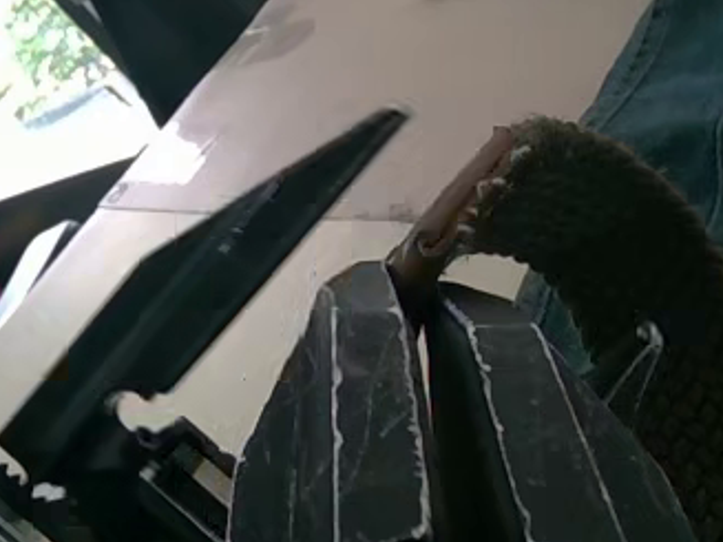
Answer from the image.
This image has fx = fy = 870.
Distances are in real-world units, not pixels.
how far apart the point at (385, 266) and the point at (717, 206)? about 24.4 centimeters
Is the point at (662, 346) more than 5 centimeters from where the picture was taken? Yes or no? yes
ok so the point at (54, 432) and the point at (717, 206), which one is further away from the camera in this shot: the point at (717, 206)
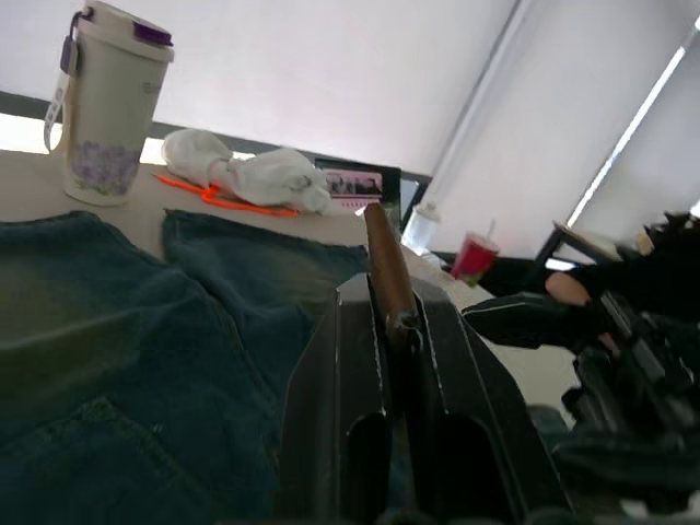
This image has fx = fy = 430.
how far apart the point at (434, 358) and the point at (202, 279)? about 34.6 centimeters
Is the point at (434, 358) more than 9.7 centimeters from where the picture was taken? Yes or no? no
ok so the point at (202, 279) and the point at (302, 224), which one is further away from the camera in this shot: the point at (302, 224)
